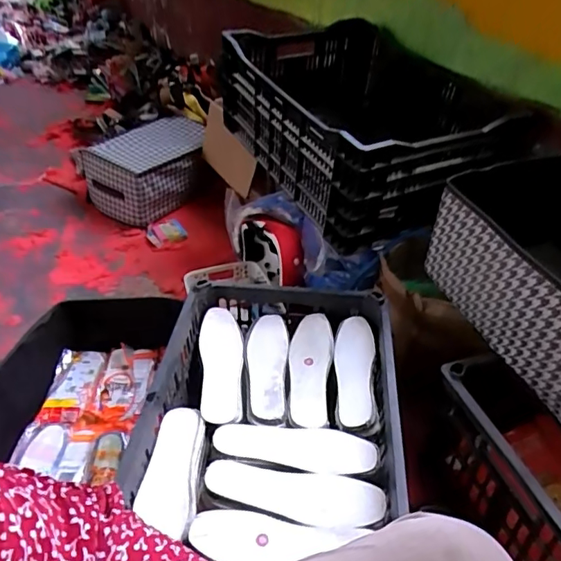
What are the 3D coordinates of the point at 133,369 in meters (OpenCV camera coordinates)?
(-0.302, 0.182, 1.046)

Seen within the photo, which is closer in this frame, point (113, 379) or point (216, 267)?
point (113, 379)

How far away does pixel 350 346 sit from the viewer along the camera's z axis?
0.85 m

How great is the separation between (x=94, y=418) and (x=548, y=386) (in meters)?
0.76

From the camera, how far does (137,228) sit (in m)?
1.63

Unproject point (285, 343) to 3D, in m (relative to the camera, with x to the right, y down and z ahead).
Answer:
(0.008, 0.107, 0.865)

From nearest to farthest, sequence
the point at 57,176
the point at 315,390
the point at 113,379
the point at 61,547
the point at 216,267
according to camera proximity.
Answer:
the point at 61,547, the point at 315,390, the point at 113,379, the point at 216,267, the point at 57,176

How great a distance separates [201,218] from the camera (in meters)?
1.67

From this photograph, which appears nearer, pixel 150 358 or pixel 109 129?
pixel 150 358

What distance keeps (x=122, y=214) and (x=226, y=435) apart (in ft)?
3.82

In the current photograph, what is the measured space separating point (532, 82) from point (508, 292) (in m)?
0.53

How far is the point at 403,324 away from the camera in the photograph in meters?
0.93

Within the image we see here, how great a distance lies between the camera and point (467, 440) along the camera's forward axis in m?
0.79

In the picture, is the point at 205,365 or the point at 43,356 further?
the point at 43,356

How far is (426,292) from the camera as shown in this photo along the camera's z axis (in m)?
1.00

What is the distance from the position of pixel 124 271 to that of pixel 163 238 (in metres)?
0.17

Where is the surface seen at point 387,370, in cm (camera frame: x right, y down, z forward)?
(15.8, 13.4, 75.5)

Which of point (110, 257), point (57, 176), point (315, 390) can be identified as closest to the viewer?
point (315, 390)

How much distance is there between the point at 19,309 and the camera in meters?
1.39

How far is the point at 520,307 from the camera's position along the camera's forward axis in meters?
0.69

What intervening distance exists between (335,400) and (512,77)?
73.9 centimetres

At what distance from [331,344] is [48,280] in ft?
3.08

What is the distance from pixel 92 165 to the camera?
1668 millimetres
